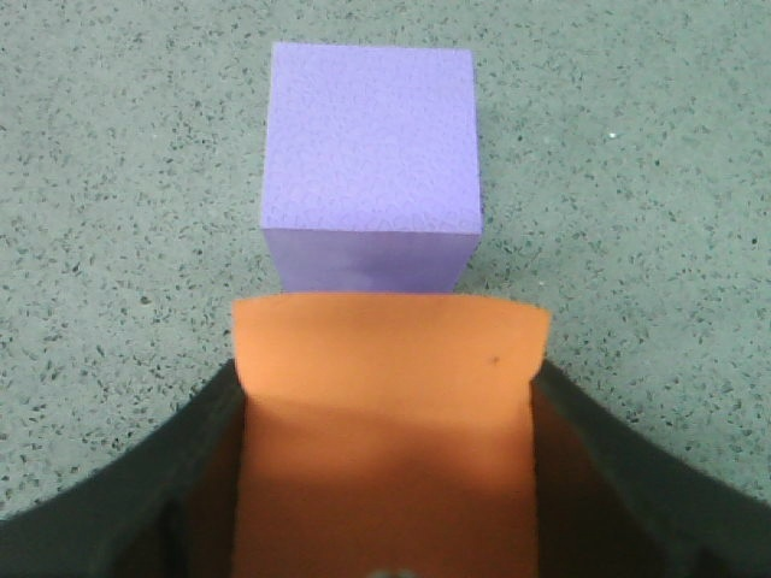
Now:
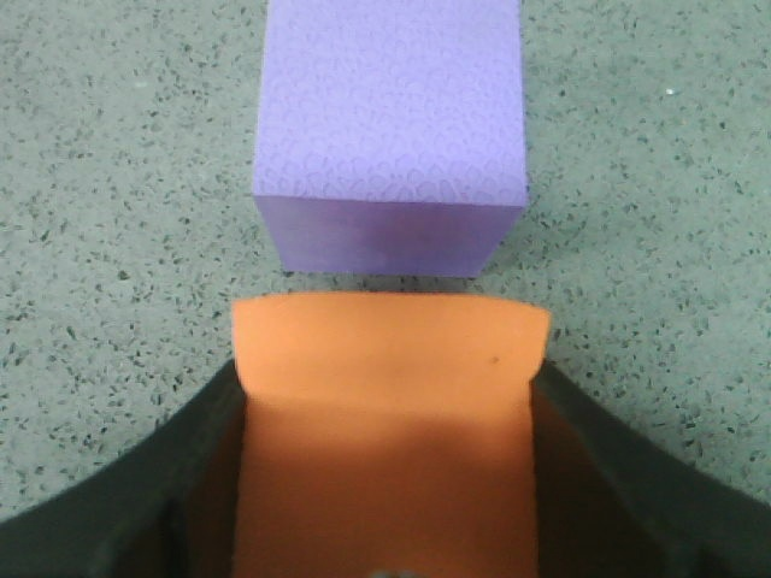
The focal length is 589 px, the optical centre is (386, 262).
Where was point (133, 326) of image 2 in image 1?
[153, 344]
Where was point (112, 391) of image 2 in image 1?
[137, 401]
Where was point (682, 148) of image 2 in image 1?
[623, 183]
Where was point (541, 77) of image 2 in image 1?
[501, 125]
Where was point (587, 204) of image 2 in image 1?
[542, 232]
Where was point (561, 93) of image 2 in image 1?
[519, 138]
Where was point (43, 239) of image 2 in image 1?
[75, 270]
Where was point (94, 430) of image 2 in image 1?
[121, 434]
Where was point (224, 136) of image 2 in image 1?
[230, 179]
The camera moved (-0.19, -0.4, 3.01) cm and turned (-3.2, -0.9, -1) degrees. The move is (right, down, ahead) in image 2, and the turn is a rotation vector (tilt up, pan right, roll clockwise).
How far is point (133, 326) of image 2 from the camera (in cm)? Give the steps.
Same point in image 1: (153, 344)
Lens distortion: small
Corrected for the turn = (153, 344) rotated by (3.2, 0.9, 1) degrees = (164, 306)
Parallax in x = 164 - 133 = 31 px
Pixels from centre = 164 - 386 = -222 px
Depth = (focal length · move right - pixels from centre · move ahead) / parallax = (589 · (-0.19) - (-222) · 3.01) / 31 = (-111.91 - (-668.22)) / 31 = 556.31 / 31 = 17.9 cm
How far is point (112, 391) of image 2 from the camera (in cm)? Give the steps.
Same point in image 1: (137, 401)
Lens distortion: small
Corrected for the turn = (137, 401) rotated by (3.2, 0.9, 1) degrees = (149, 362)
Parallax in x = 149 - 112 = 37 px
Pixels from centre = 149 - 386 = -237 px
Depth = (focal length · move right - pixels from centre · move ahead) / parallax = (589 · (-0.19) - (-237) · 3.01) / 37 = (-111.91 - (-713.37)) / 37 = 601.46 / 37 = 16.3 cm
